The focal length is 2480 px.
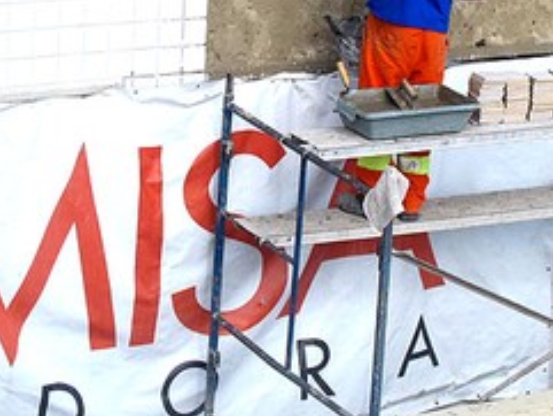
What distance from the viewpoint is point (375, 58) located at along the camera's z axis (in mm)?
12184

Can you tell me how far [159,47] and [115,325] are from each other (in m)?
1.38

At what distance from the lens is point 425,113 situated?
11737mm

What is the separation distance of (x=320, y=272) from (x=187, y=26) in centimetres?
151

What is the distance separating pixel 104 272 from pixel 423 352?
195 centimetres

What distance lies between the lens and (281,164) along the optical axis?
40.8ft

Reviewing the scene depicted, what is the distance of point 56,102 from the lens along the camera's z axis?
11691mm

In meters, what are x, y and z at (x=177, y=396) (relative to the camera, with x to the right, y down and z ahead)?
(-0.50, 0.94, 12.43)

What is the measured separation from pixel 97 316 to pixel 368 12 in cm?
200

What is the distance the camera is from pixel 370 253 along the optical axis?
41.8ft

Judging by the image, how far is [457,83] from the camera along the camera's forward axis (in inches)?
504

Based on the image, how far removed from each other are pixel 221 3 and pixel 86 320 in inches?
66.2

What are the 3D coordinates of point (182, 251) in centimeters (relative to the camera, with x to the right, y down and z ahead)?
(-47, 22, 1225)

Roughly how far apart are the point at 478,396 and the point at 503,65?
69.8 inches

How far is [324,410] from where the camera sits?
42.1 ft

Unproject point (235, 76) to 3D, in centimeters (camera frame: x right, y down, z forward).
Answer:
(-20, -65, 1220)

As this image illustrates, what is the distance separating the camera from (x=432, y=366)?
13102 millimetres

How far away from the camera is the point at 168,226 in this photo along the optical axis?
12.2 metres
